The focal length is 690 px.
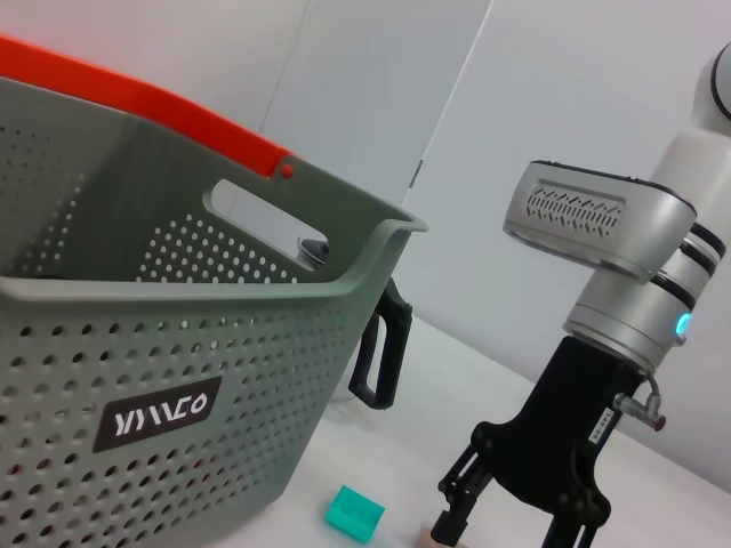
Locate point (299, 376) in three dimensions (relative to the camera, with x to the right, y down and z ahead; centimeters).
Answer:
(-3.0, 5.0, 35.4)

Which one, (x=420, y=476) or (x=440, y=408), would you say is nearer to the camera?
(x=420, y=476)

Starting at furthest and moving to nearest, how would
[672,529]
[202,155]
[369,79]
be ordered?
[369,79]
[672,529]
[202,155]

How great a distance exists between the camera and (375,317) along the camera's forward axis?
578mm

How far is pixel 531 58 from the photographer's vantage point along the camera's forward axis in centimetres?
91.4

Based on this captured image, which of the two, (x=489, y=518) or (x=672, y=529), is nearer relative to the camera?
(x=489, y=518)

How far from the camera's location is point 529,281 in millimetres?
935

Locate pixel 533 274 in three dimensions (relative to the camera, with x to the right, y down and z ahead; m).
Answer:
(0.234, -0.005, 0.931)

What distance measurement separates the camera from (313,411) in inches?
15.54

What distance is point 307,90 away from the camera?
0.68 meters

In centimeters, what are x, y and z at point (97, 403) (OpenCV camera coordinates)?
(-8.9, 4.3, 24.0)

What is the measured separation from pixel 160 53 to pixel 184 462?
13.11 inches

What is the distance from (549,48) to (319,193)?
1.909 feet

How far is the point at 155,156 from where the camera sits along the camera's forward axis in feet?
1.63

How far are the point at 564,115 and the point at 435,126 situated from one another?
0.564 feet

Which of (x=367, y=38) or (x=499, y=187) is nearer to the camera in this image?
(x=367, y=38)

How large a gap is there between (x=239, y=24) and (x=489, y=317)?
1.799 feet

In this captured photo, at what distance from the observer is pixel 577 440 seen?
1.259ft

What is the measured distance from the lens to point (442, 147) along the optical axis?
97.4 cm

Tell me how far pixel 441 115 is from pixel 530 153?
135 mm

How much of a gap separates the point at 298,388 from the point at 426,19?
0.58 meters

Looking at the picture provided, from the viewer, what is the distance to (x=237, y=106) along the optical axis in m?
0.61

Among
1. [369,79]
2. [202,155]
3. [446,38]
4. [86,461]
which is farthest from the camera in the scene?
[446,38]
